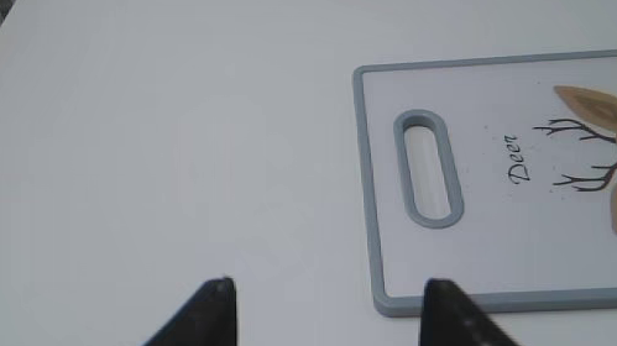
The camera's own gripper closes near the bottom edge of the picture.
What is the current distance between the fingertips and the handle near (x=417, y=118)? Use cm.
37.1 centimeters

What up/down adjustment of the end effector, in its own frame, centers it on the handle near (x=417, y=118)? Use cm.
down: 6.1 centimeters

